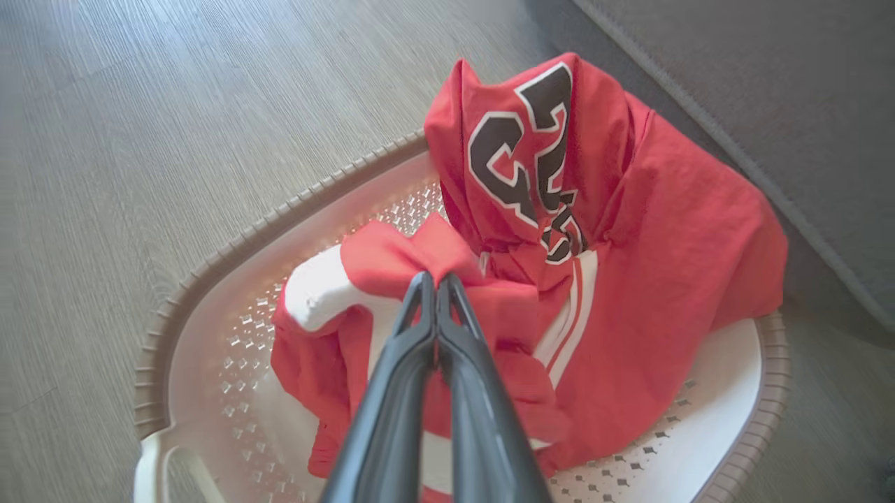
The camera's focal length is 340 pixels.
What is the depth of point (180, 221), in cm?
32.5
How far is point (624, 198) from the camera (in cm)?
19.5
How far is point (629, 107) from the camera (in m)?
0.199
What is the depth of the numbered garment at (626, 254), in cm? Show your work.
Physical span ≈ 20.2 cm
Edges: (554, 59), (677, 390)
Apparent span = sqrt((677 - 554)^2 + (390 - 59)^2) = 353 px
Distance = focal length * physical span / apparent span = 340 * 20.2 / 353 = 19.5 cm
